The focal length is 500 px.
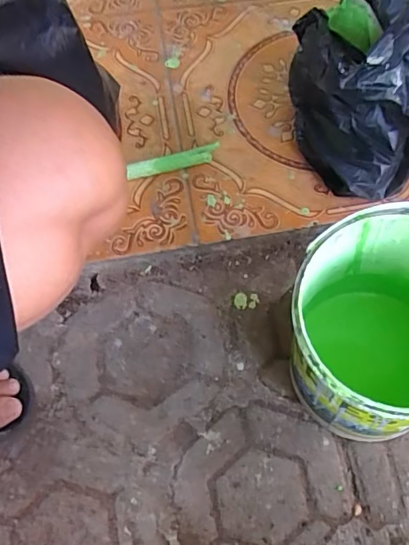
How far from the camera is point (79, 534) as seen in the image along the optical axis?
20.24 inches

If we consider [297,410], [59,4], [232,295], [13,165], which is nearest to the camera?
[13,165]

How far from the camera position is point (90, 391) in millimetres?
582

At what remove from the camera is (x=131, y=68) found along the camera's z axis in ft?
2.426

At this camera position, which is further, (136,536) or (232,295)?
(232,295)

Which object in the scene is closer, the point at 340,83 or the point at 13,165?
the point at 13,165

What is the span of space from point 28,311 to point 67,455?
0.279 m

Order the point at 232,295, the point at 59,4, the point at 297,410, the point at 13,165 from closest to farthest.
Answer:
the point at 13,165, the point at 59,4, the point at 297,410, the point at 232,295

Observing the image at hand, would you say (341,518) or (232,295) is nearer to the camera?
(341,518)

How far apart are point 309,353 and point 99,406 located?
28.3 cm

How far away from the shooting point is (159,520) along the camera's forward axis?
0.514 metres

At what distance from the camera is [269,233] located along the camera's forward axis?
0.619 meters

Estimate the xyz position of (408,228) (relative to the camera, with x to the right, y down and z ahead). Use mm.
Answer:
(184, -40, 439)

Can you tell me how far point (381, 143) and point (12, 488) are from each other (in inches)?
21.69

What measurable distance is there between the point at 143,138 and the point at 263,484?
0.452 m

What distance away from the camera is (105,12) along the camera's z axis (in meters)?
0.788

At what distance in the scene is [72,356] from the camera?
600 mm

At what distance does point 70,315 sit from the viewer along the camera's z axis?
0.623 meters

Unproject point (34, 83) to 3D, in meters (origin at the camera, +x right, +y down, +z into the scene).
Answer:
(-0.099, -0.111, 0.324)

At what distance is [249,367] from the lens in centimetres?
57.1

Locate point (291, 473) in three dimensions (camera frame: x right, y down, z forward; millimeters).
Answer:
(94, 215, 518)

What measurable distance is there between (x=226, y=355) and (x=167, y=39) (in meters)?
0.462

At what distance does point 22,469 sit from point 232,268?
0.319 m
